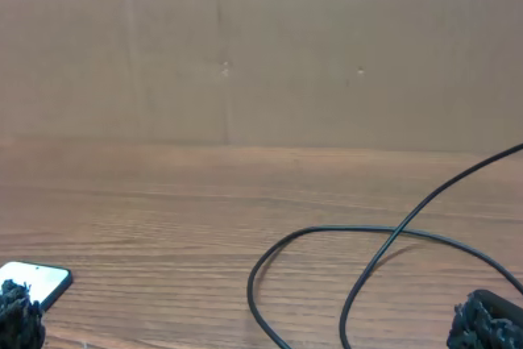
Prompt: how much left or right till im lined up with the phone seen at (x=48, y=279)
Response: left by 18.7 cm

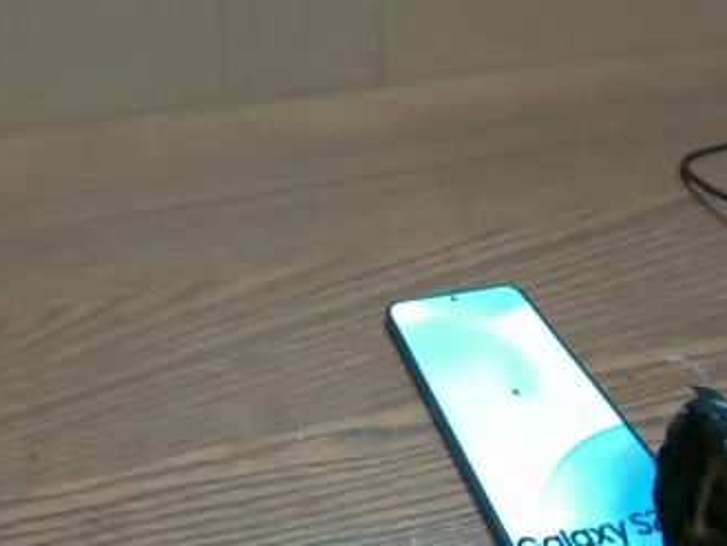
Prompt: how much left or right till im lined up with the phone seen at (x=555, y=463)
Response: right by 11.3 cm

